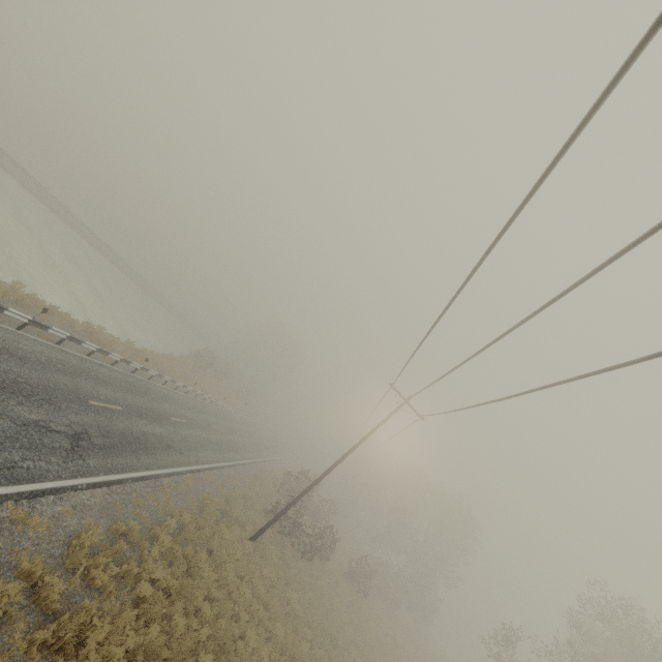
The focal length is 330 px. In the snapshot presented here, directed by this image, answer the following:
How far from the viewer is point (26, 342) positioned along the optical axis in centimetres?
1316

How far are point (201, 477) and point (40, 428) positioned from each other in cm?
1024

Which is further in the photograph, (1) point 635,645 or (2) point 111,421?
(1) point 635,645

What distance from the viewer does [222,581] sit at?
42.4 feet

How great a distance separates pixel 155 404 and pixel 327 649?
52.8ft

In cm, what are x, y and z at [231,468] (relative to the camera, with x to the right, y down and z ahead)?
(-750, 1030, 2488)

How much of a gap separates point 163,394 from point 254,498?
382 inches

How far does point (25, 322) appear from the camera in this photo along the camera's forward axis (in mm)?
13141

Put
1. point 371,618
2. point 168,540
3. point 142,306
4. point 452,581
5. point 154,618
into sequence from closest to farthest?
1. point 154,618
2. point 168,540
3. point 371,618
4. point 452,581
5. point 142,306

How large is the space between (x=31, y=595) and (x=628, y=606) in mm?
26045

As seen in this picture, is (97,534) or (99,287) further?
(99,287)

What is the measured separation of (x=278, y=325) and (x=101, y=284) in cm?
3045

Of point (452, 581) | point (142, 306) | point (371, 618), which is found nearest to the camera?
point (371, 618)

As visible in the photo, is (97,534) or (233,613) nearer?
(97,534)

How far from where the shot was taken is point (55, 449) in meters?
10.2

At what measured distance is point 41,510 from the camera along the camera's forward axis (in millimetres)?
8562

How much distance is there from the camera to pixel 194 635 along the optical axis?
31.6 ft

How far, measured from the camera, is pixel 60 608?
23.7 ft
